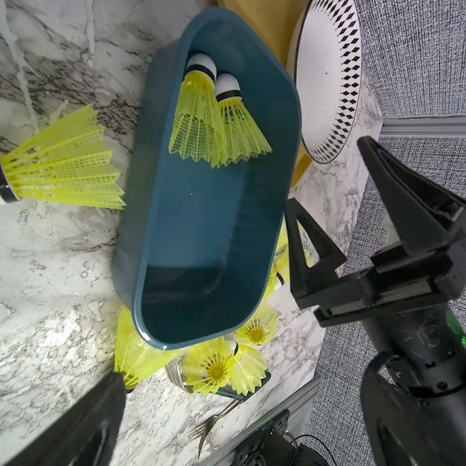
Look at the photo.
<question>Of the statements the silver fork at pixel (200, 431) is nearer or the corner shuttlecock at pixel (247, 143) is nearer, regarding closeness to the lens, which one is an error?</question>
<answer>The silver fork is nearer</answer>
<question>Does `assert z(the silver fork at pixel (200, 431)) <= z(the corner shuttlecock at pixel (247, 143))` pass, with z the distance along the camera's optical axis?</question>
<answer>No</answer>
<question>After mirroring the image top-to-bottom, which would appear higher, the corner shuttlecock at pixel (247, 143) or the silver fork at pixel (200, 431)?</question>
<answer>The silver fork</answer>
